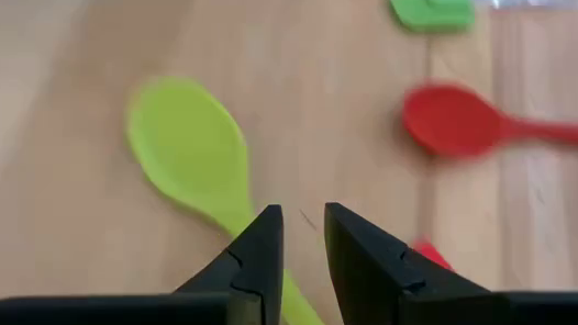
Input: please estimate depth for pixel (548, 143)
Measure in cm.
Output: That's 22.6 cm.
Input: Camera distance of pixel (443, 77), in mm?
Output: Depth: 219 mm.
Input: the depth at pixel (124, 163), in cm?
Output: Roughly 14.8 cm from the viewpoint.
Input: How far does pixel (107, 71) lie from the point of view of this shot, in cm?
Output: About 15.8 cm.
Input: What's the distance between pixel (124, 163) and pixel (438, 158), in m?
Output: Best guess: 0.159 m.
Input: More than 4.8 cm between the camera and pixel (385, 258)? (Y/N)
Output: Y
